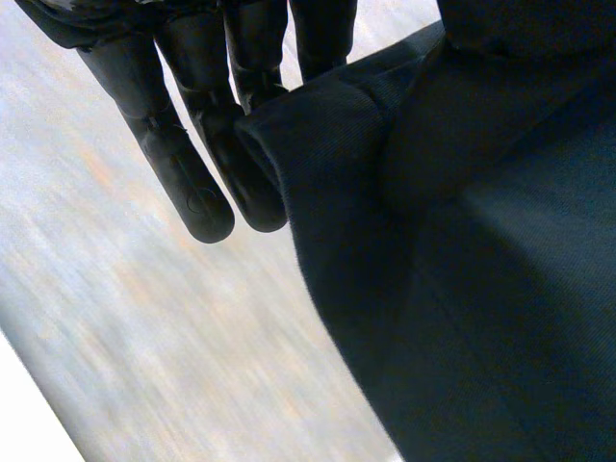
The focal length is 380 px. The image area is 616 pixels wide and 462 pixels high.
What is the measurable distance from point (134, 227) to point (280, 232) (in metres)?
0.206

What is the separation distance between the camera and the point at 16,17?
1.788ft

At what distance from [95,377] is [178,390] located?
11.2 cm

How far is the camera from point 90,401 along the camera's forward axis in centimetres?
50.4

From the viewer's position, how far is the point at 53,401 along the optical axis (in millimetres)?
494

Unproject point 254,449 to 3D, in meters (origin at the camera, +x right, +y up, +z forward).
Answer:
(-0.074, -0.293, 0.511)

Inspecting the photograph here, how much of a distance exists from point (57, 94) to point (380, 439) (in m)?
0.671

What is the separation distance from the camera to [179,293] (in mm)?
526

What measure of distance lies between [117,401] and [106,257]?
0.197 metres

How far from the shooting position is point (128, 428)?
50.4 cm

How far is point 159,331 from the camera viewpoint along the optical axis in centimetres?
51.9

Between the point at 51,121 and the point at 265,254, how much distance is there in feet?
1.182

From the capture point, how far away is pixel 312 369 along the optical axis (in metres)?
0.527

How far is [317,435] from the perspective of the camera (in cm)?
51.8

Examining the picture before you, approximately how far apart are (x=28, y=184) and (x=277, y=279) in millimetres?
375

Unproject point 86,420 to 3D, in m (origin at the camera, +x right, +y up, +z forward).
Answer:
(-0.297, -0.248, 0.499)

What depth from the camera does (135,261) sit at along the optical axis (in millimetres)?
527

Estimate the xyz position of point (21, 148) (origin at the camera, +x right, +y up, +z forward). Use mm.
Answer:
(-406, 121, 529)
